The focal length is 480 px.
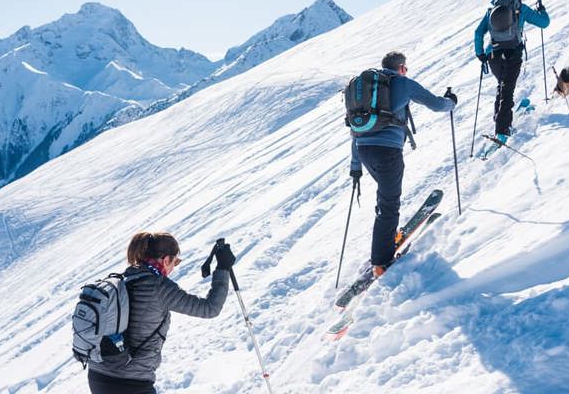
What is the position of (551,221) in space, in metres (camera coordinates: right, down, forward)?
(2.85, 0.24, 5.48)

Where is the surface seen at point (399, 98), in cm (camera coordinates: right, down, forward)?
(127, -111, 543)

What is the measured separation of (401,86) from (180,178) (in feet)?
64.3

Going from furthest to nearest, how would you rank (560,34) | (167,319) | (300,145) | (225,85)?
1. (225,85)
2. (300,145)
3. (560,34)
4. (167,319)

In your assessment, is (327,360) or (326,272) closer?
(327,360)

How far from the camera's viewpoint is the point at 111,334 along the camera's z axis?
3.64 meters

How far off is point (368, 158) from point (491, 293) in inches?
73.5

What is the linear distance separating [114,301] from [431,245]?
4.09 metres

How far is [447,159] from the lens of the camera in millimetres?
8906

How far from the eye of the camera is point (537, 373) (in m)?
3.93

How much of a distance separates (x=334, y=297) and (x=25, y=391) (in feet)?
21.8

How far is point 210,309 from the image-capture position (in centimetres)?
400

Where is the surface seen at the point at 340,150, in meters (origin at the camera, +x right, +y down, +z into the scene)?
(1.60, -1.39, 14.22)

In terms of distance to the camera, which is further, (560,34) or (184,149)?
(184,149)

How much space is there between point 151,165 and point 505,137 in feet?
72.6

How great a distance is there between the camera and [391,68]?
574 cm

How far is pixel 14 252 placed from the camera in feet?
79.1

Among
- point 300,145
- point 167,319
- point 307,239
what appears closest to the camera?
point 167,319

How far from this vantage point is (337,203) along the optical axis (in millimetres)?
10289

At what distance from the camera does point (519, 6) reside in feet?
24.9

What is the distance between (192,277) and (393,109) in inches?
247

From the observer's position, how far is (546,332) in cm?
422

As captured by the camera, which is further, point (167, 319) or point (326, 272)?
point (326, 272)
